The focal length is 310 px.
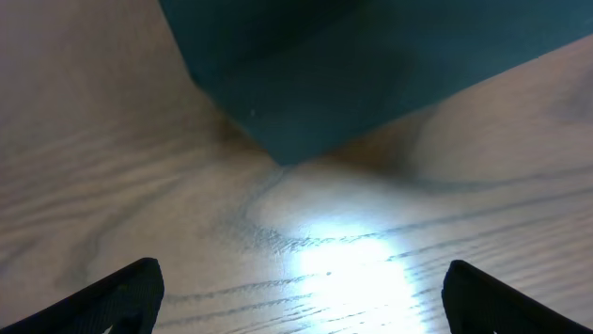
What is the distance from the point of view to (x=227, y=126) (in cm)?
17.4

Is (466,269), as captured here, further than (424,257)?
No

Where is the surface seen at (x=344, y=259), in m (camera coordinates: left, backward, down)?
(-0.028, -0.176, 0.053)

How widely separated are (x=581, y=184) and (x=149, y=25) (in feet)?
0.828

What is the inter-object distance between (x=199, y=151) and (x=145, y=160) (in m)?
0.034

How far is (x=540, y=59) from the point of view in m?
0.156

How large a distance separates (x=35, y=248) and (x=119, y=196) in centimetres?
6.8

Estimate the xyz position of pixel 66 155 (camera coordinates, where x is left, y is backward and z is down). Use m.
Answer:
(0.139, -0.184, -0.007)

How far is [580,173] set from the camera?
160mm

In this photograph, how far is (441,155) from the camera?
0.543 ft

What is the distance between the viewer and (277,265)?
0.590 feet

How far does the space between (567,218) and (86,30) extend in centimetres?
28.9

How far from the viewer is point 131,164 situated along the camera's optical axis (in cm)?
18.1

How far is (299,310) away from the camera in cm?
18.2

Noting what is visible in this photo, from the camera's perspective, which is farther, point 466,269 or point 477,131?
point 477,131

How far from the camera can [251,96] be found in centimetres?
17.0

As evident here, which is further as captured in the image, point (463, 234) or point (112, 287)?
point (463, 234)

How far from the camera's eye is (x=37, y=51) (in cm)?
17.8

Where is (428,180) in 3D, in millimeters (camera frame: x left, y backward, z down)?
(-73, -167, 7)

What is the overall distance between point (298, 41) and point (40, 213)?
0.188 m

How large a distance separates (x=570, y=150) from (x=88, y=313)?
0.217m
